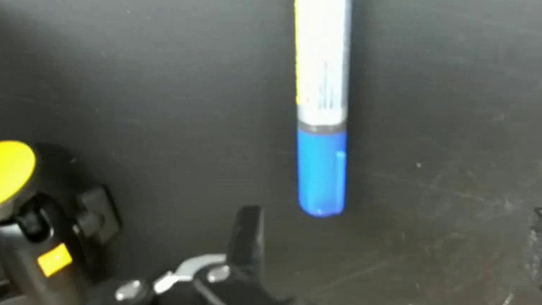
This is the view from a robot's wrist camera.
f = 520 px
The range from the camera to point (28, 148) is 19.0 centimeters.
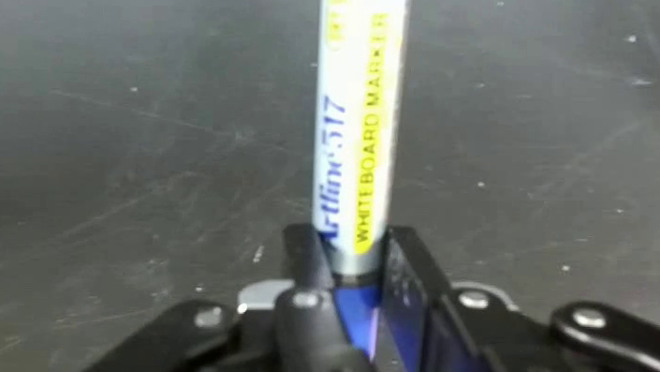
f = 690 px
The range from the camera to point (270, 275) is 28.4 centimeters.
